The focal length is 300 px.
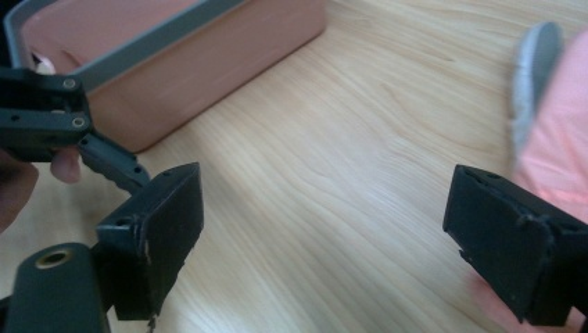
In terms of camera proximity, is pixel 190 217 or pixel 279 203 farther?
pixel 279 203

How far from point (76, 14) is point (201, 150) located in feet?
0.735

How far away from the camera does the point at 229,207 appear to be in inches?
8.57

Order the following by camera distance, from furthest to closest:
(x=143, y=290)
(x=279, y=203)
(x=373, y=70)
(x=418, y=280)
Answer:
(x=373, y=70) > (x=279, y=203) > (x=418, y=280) > (x=143, y=290)

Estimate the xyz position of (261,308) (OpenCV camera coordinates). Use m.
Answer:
(-0.019, 0.083, 0.175)

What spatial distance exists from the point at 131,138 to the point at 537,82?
0.297m

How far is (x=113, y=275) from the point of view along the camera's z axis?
0.063 meters

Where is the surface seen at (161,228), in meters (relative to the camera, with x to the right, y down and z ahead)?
(-0.030, 0.014, 0.069)

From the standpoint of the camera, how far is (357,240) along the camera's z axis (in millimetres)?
186

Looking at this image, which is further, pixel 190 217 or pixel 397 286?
pixel 397 286

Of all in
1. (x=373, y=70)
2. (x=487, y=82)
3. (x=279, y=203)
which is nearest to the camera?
(x=279, y=203)

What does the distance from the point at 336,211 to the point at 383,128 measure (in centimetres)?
7.7

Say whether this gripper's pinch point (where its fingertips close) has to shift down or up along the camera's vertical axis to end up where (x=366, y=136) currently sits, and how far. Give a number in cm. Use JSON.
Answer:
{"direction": "up", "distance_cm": 2.9}

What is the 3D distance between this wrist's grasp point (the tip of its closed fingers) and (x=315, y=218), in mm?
92

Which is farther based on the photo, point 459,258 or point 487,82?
point 487,82

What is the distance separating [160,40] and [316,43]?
0.507 ft

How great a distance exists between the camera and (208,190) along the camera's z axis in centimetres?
23.0

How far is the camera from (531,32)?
20.7 cm

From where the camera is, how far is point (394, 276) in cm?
17.0

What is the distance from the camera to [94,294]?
0.050 metres

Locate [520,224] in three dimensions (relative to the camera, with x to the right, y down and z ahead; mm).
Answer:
(50, 13, 66)

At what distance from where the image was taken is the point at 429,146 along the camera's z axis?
0.212 m

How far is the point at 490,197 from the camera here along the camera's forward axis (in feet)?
0.244

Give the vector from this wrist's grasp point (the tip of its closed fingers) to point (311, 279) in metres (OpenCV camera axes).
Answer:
(0.002, 0.061, 0.066)

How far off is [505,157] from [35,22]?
43.3cm

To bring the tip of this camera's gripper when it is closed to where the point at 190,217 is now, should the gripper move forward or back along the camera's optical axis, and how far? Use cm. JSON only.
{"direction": "back", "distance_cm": 2.9}

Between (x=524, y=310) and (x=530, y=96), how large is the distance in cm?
17.3
